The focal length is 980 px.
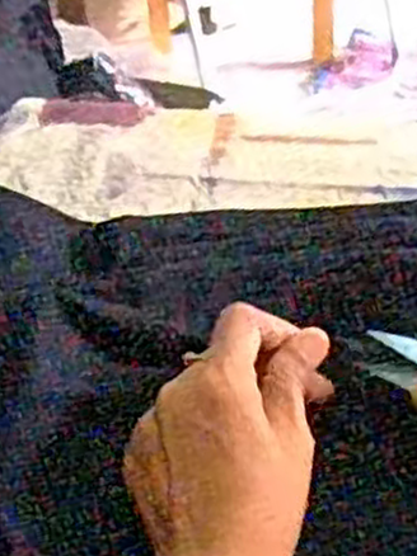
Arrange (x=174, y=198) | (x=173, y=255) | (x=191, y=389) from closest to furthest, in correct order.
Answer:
(x=191, y=389), (x=173, y=255), (x=174, y=198)

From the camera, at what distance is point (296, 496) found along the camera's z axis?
380mm

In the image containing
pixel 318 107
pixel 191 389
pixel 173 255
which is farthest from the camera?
pixel 318 107

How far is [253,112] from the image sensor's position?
1.293 m

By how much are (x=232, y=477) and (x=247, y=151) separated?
27.8 cm

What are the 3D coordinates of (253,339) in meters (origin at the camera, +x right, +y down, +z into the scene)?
(0.019, 0.026, 0.409)

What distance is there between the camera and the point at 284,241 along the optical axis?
0.483 m

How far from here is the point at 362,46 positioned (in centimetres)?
140.5

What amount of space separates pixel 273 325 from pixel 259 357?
18mm

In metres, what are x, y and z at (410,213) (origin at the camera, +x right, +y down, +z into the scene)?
(0.100, -0.031, 0.499)

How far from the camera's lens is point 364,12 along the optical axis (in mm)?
1379

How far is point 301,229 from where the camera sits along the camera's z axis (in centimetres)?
49.1

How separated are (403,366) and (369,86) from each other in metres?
1.029

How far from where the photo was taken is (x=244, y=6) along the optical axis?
1601 mm

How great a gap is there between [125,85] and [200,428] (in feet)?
2.882

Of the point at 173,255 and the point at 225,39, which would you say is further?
the point at 225,39

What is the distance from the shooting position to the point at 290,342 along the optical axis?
423mm

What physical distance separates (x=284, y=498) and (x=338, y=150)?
0.275 m

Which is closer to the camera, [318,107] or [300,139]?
[300,139]

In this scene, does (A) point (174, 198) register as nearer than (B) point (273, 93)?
Yes

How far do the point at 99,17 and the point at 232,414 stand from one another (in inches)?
49.38

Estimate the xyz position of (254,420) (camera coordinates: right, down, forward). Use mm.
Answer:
(18, 56, 379)

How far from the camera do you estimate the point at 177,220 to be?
1.634ft
